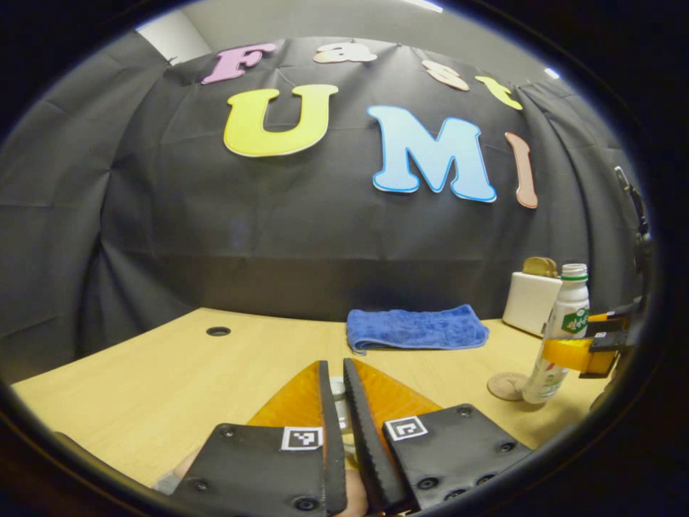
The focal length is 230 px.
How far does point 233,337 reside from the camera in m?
0.438

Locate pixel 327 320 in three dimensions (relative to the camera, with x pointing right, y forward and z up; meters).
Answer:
(-0.044, 0.616, -0.198)

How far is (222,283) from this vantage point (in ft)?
1.885

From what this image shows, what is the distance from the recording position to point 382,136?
55.9 centimetres

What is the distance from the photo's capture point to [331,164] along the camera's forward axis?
1.823 feet

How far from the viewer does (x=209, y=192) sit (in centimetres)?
52.0

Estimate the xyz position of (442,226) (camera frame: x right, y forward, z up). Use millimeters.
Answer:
(266, 568, 96)

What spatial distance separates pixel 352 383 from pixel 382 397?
2.2cm

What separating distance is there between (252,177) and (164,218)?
302mm

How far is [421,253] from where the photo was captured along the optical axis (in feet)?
1.883

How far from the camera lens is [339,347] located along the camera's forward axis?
0.455m

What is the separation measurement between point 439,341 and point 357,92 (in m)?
0.832

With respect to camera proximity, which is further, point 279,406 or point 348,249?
point 348,249

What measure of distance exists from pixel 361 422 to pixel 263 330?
49.4 centimetres

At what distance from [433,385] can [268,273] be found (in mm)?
488

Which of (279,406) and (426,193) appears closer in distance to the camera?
(279,406)

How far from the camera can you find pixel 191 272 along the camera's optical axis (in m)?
0.553

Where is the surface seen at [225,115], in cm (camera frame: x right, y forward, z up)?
(-35.9, 52.1, 53.5)

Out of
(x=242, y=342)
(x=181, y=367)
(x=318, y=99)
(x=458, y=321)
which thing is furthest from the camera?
(x=318, y=99)

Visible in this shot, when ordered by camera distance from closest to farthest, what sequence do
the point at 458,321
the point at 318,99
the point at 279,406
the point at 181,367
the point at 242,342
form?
1. the point at 279,406
2. the point at 181,367
3. the point at 242,342
4. the point at 458,321
5. the point at 318,99

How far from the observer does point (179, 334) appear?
386mm

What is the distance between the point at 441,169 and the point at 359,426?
0.657m
